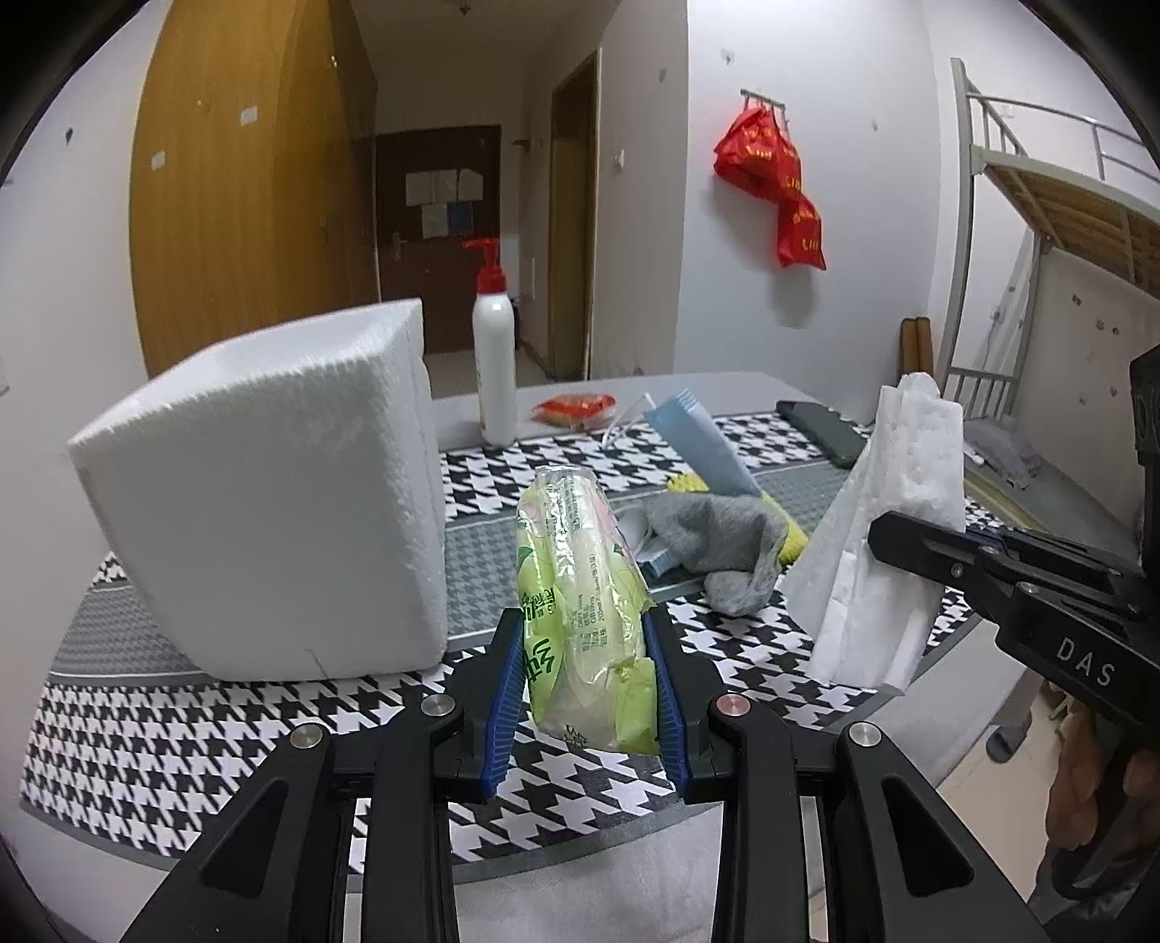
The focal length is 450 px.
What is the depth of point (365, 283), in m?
2.589
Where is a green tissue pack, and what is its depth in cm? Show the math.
Pixel: (581, 581)
Edge pixels: (524, 614), (648, 609)
Apparent size = √((648 − 524)² + (614 − 609)²) = 124 px
Actual size ≈ 3.1 cm
Distance = focal length × actual size ÷ apparent size = 450 × 3.1 ÷ 124 = 11.2 cm
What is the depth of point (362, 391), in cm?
13.2
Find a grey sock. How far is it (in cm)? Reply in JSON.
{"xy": [718, 545], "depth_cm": 25.5}
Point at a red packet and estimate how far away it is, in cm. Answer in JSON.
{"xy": [577, 407], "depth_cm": 46.4}
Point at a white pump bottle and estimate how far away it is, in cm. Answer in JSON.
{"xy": [495, 342], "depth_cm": 37.3}
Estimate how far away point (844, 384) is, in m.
1.747
